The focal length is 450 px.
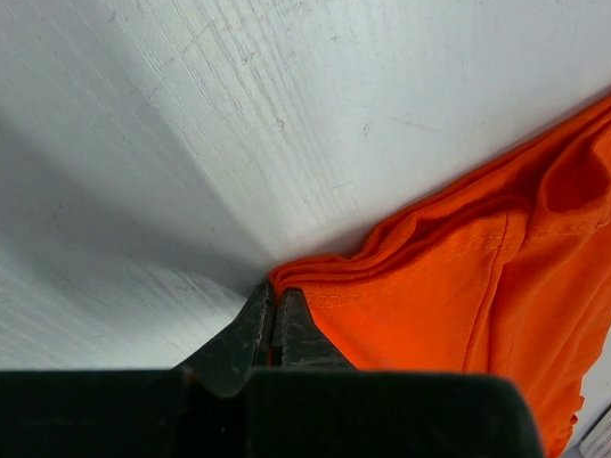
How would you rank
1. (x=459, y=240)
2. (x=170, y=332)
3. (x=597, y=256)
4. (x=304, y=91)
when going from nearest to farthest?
1. (x=304, y=91)
2. (x=170, y=332)
3. (x=459, y=240)
4. (x=597, y=256)

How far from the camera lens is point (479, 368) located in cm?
25.5

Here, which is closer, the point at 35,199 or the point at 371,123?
the point at 35,199

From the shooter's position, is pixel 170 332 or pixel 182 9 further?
pixel 170 332

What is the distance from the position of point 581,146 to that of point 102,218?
6.26 inches

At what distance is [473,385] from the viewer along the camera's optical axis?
0.034 metres

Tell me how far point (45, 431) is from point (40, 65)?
0.242 feet

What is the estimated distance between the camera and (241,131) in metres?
0.108

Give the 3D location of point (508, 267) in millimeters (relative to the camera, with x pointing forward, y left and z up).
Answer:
(193, -88, -17)

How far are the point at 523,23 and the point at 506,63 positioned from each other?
0.035ft

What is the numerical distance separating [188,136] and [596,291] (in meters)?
0.251

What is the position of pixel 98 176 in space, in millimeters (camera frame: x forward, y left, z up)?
(99, 46, 12)

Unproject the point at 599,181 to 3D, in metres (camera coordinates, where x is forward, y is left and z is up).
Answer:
(0.159, -0.104, 0.017)

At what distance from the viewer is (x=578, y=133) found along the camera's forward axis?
0.159 metres

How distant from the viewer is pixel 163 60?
90 millimetres

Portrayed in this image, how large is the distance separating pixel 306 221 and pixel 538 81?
84 mm

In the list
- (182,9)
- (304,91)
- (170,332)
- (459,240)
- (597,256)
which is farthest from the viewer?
(597,256)

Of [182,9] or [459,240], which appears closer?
[182,9]

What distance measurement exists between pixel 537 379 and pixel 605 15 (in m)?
0.260

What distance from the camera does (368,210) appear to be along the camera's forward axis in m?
0.145

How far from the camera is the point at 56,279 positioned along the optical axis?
0.111 meters

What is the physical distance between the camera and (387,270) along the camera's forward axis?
0.515 feet

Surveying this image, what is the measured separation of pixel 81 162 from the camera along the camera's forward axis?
0.095 m
